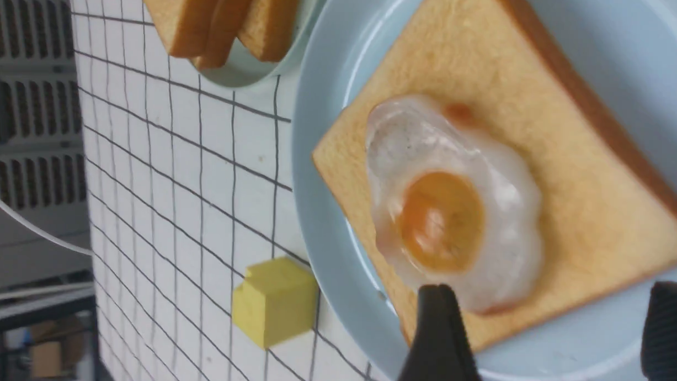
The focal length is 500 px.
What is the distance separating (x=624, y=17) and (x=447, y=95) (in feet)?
0.185

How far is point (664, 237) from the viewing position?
0.132 m

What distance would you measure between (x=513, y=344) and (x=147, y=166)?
37.0 centimetres

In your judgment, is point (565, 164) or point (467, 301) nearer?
point (565, 164)

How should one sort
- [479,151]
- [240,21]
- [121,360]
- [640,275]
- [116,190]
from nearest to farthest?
1. [640,275]
2. [479,151]
3. [240,21]
4. [116,190]
5. [121,360]

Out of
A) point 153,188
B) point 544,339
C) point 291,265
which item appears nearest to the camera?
point 544,339

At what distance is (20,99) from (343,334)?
810 millimetres

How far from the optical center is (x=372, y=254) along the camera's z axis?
223 millimetres

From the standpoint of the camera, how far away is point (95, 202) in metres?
0.607

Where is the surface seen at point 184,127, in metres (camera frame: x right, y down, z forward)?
(-0.119, -0.048, 0.390)

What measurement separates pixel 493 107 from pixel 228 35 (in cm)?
16.5

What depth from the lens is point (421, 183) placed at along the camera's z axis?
0.598 ft

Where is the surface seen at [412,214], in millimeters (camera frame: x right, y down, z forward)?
(28, 9, 188)

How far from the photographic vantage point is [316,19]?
0.807ft

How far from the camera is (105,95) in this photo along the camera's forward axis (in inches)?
20.29

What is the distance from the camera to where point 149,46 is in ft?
1.351

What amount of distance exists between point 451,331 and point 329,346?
214 millimetres

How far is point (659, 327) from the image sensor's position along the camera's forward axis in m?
0.101

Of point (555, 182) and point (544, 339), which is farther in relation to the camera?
point (544, 339)

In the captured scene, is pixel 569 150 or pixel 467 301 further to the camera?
pixel 467 301

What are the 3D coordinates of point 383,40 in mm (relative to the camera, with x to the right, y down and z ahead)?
(19, -64, 216)

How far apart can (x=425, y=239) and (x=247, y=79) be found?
152 millimetres

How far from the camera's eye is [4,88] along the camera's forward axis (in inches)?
32.66
